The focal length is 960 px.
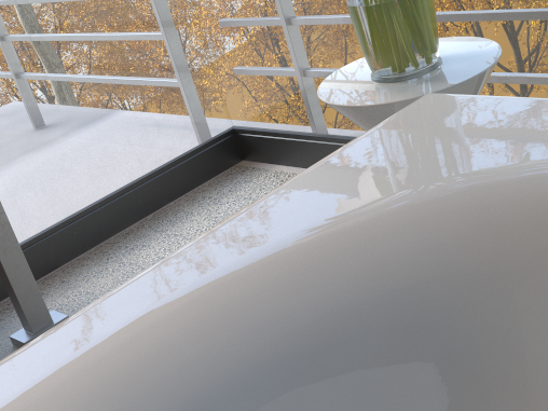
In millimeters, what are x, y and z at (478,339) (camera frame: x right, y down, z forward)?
(210, 137, 969)

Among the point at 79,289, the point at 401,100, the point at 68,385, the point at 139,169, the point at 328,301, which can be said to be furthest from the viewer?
the point at 139,169

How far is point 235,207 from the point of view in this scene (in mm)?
2510

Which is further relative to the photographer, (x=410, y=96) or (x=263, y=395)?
(x=410, y=96)

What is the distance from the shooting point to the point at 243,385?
91 centimetres

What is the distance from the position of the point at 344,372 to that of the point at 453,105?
46 cm

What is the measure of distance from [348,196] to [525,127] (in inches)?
9.1

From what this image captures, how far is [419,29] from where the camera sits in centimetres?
146

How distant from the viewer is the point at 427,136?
117 cm

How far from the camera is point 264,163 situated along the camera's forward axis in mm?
2751

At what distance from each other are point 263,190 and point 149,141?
519 cm

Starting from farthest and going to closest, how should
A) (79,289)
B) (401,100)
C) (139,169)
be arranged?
(139,169)
(79,289)
(401,100)

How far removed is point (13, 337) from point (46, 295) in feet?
0.74

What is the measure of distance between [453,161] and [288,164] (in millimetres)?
1601

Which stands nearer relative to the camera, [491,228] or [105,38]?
[491,228]

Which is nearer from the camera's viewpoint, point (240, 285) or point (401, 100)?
point (240, 285)

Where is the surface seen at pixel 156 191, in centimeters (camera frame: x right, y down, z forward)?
(-32, -4, 264)

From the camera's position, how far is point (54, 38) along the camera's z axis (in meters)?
7.93

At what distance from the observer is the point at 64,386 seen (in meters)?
0.88

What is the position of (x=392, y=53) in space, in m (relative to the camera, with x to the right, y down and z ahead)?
(0.18, -0.24, 1.47)

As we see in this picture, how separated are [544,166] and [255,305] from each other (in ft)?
1.12

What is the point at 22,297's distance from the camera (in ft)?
6.85

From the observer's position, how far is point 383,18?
1443 mm
